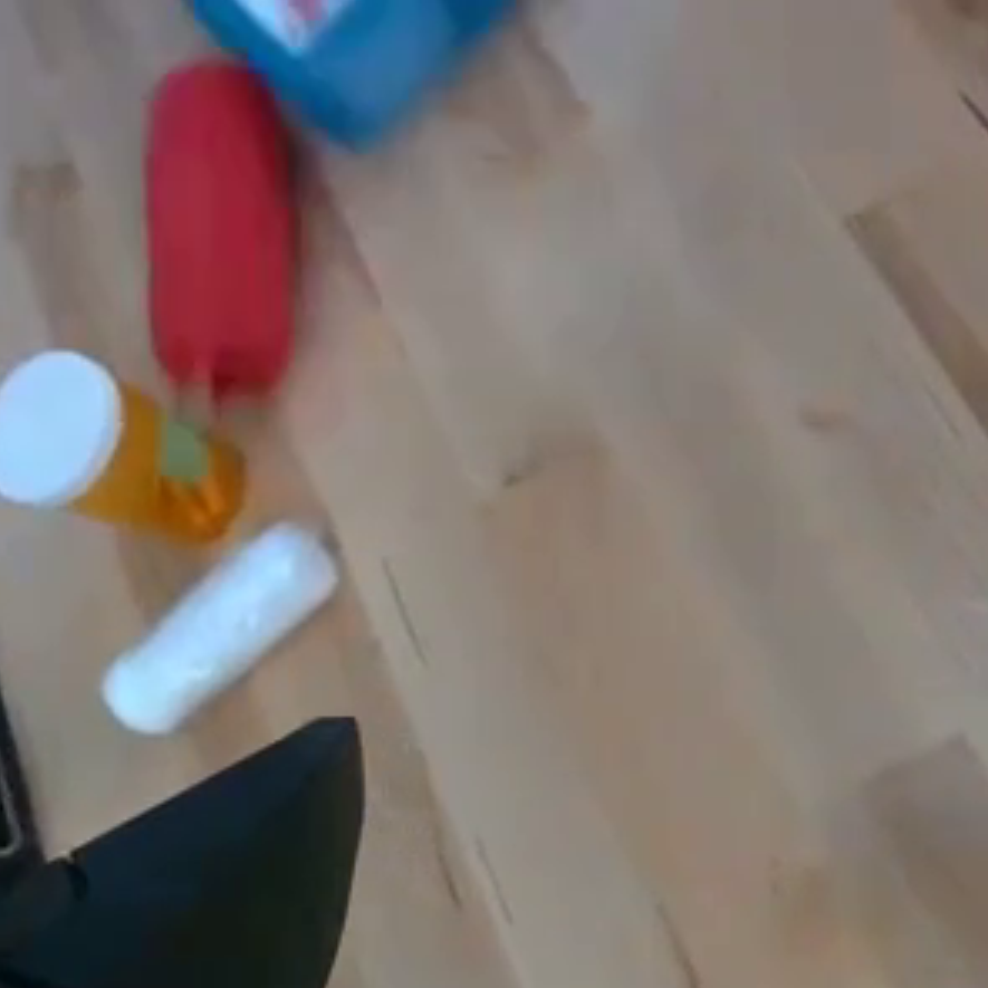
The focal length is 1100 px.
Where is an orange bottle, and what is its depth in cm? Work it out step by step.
Position in the image: (92, 450)
Edges: (101, 518), (130, 390)
Size in pixels = √((130 − 101)² + (518 − 390)²) = 131 px
Physical size ≈ 3.8 cm
Distance = focal length × physical size ÷ size in pixels = 1100 × 3.8 ÷ 131 = 31.9 cm
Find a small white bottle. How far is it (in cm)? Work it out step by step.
Position in the image: (269, 584)
Edges: (117, 717), (317, 544)
Size in pixels = √((317 − 117)² + (717 − 544)²) = 264 px
Physical size ≈ 8.2 cm
Distance = focal length × physical size ÷ size in pixels = 1100 × 8.2 ÷ 264 = 34.2 cm
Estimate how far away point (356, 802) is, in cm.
10.6
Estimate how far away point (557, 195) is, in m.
0.341
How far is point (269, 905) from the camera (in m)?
0.082
